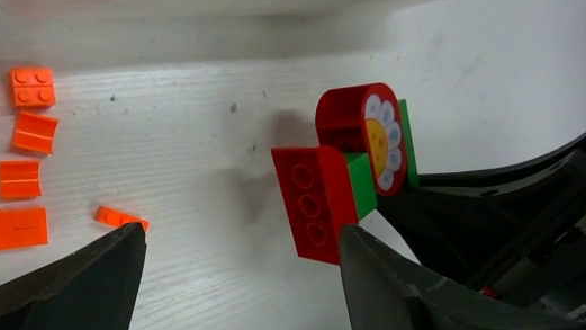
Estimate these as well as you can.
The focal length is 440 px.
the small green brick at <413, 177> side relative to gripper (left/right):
Right
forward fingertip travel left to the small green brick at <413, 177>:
8.8 cm
